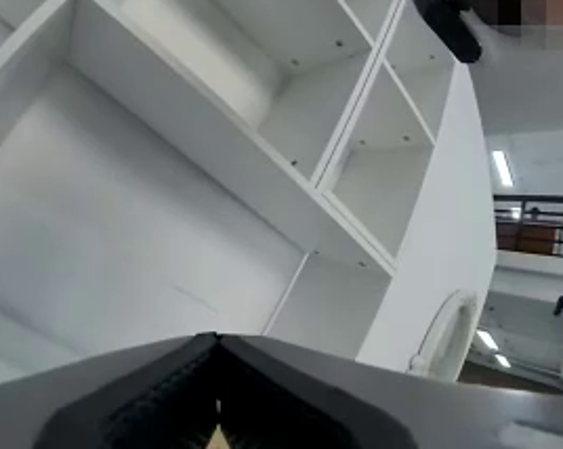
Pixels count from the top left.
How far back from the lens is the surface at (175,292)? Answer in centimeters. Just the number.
60.9

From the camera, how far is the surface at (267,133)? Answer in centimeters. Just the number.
62.8

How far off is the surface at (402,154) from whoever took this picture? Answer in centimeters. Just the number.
75.2

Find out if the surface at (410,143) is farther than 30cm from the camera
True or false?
True.

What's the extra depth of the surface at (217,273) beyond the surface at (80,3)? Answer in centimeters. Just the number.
42.1

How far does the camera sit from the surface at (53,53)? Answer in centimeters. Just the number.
31.4

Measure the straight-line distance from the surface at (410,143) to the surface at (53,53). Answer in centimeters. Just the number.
74.2

